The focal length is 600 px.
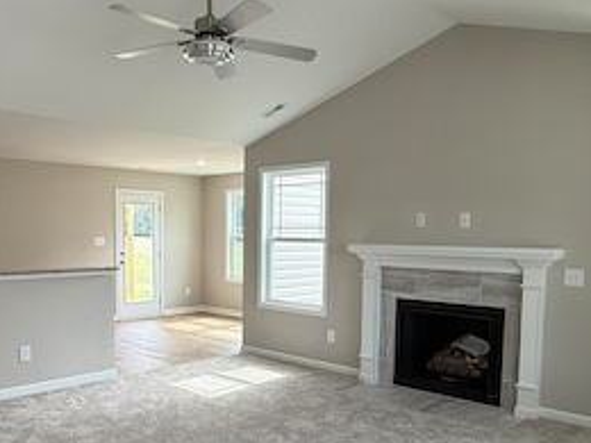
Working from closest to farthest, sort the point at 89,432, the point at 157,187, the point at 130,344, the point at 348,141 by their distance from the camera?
the point at 89,432 < the point at 348,141 < the point at 130,344 < the point at 157,187

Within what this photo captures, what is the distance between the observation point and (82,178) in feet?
27.4

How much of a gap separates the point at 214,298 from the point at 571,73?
6578 millimetres

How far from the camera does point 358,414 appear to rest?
4469mm

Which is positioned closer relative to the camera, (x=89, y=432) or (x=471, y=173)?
(x=89, y=432)

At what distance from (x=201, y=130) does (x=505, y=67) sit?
2.69m

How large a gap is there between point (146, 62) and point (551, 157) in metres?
3.03

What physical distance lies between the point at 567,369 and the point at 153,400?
3162mm

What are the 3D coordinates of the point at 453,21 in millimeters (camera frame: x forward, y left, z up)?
(5007, -1206, 1526)

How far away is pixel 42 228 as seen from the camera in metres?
7.85

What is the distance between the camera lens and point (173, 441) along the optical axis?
12.2 feet

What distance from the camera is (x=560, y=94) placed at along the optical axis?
4585mm

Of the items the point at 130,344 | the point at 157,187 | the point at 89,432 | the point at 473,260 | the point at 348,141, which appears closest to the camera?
the point at 89,432

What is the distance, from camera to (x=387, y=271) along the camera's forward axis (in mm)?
5441

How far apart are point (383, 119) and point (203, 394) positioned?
2.89 metres

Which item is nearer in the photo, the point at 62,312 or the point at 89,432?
the point at 89,432

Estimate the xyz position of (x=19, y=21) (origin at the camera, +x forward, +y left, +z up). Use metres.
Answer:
(3.65, 1.69, 1.19)

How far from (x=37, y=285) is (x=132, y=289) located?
4.21 metres

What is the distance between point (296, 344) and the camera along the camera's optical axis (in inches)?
243

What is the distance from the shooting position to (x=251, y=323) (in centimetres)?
661

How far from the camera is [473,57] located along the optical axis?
5.00 metres

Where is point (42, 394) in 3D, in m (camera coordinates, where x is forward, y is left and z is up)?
(4.78, 2.16, -1.48)

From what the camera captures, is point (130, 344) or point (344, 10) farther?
point (130, 344)
